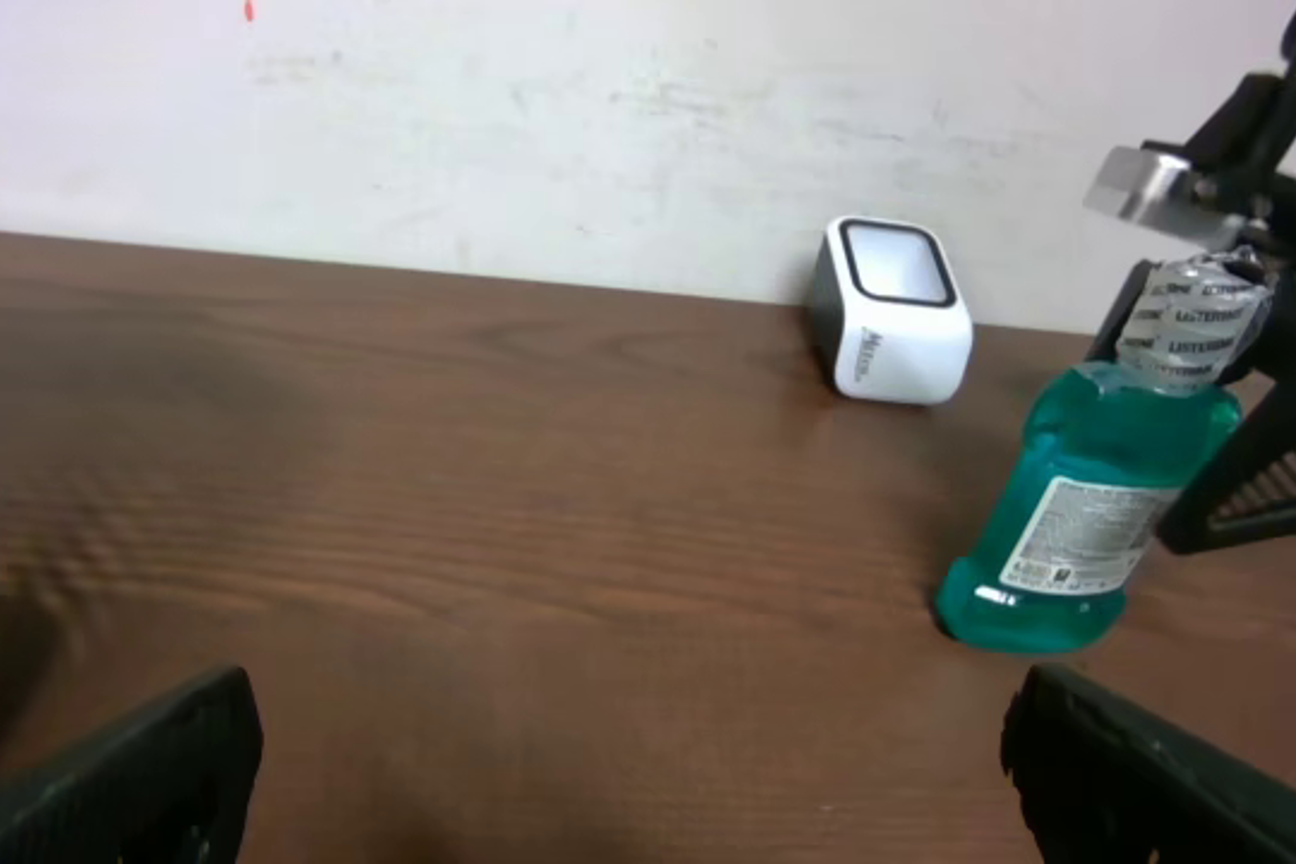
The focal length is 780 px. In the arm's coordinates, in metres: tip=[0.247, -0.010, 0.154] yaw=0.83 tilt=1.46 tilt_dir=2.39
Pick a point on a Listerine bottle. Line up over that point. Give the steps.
Listerine bottle: pixel (1131, 421)
Spot straight below the gripper: below the image
Gap right in the image ~ 0.190 m
Gap up in the image ~ 0.176 m
Image right, in the arm's axes = (cos(yaw), sin(yaw)) = (cos(0.83), sin(0.83)) = (0.675, 0.738)
Image up, in the arm's axes = (-sin(yaw), cos(yaw)) = (-0.738, 0.675)
Move = gap right * image right + gap up * image up = 0.190 * (0.675, 0.738) + 0.176 * (-0.738, 0.675) = (-0.002, 0.259) m
Target = tip + move = (0.247, -0.010) + (-0.002, 0.259) = (0.245, 0.249) m
Distance to move = sqrt((-0.002)**2 + 0.259**2) = 0.259 m
Lined up before moving (within 0.02 m)? 0.259 >= 0.02, so no
